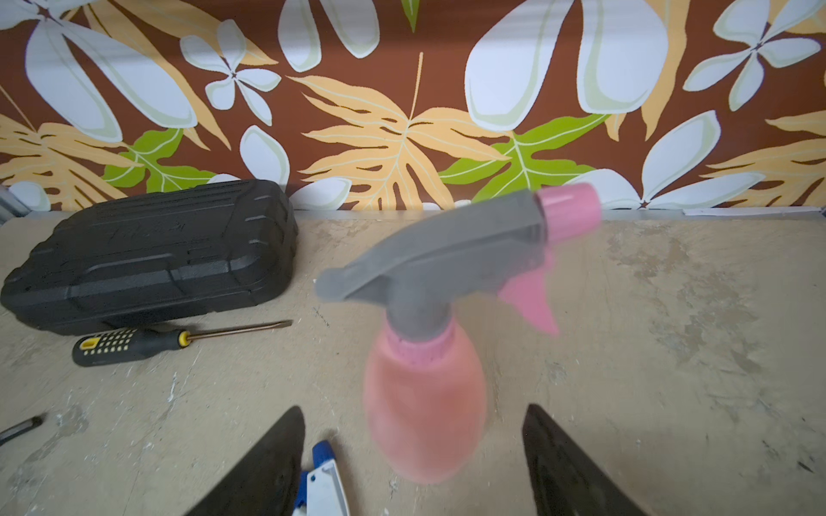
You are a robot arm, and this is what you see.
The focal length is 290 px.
L/R of the black case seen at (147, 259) w.r.t. gripper = Left
forward distance from the fingertips along the approach axis to the black case = 178 millimetres
